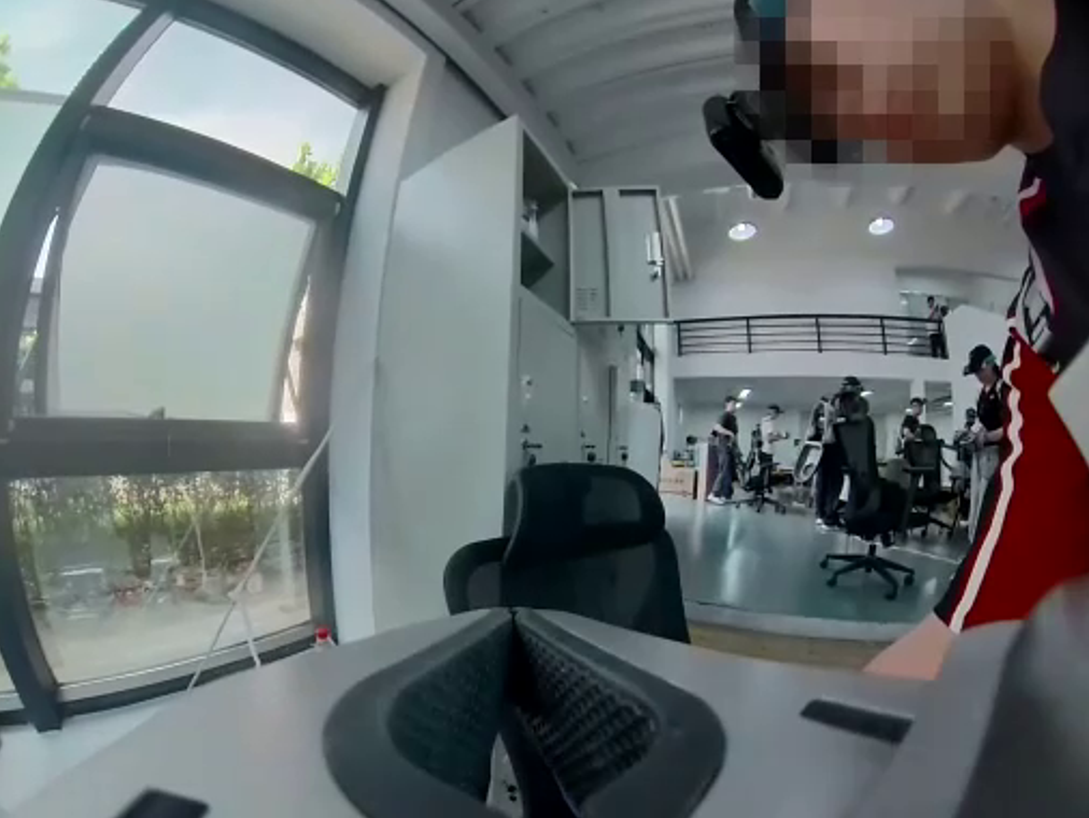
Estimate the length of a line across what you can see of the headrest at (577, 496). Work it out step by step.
Real size ≈ 17.0 cm
Endpoints: (572, 464), (586, 553)
Size in the image = √((586 - 572)² + (553 - 464)²) = 90 px
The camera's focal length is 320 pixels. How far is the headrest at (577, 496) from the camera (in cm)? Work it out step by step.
Distance from the camera = focal length · real size / size in the image = 320 · 17.0 / 90 = 60.4 cm
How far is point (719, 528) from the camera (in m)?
3.00
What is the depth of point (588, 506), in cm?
58.9
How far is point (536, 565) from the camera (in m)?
0.53
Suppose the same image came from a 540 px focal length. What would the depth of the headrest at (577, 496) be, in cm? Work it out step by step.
Distance from the camera = focal length · real size / size in the image = 540 · 17.0 / 90 = 102.0 cm
